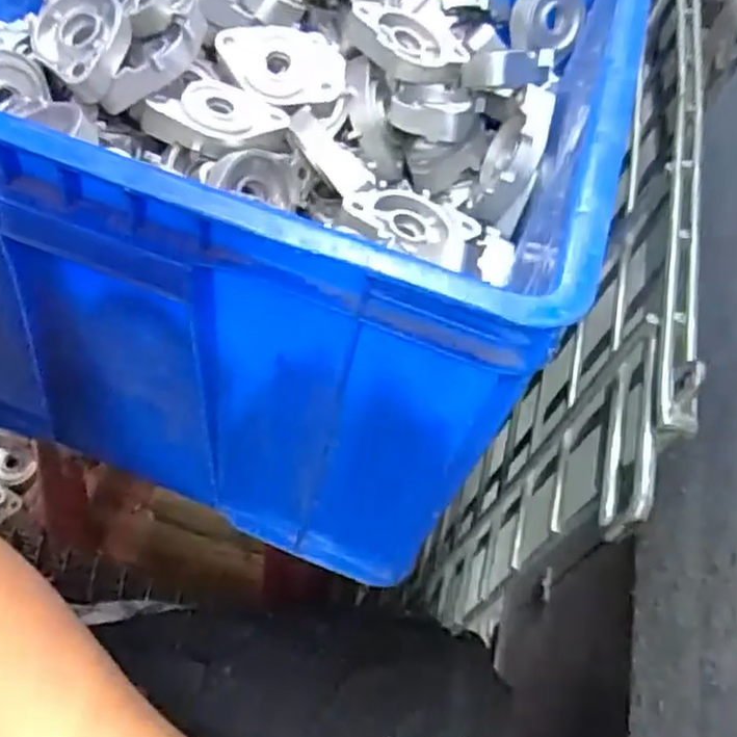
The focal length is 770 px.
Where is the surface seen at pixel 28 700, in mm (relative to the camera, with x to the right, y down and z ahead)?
(-154, 147, 336)

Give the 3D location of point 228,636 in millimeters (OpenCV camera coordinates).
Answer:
(-85, 153, 445)

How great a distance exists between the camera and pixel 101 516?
997mm

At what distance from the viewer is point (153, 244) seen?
0.324 metres

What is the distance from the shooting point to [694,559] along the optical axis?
1.288ft

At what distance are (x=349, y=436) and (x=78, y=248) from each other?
0.170m

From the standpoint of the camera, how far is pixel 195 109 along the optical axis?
517mm

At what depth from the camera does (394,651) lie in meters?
0.466

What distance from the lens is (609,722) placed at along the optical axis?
72.8 cm

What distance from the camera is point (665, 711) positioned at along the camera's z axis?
0.372 metres

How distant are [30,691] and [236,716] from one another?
12.3 centimetres

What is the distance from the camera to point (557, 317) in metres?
0.294

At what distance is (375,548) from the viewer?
489 mm

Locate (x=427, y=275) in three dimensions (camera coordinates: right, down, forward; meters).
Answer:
(0.020, -0.036, 0.296)

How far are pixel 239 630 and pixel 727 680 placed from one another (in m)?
0.253

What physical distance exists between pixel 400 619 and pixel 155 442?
19.7cm
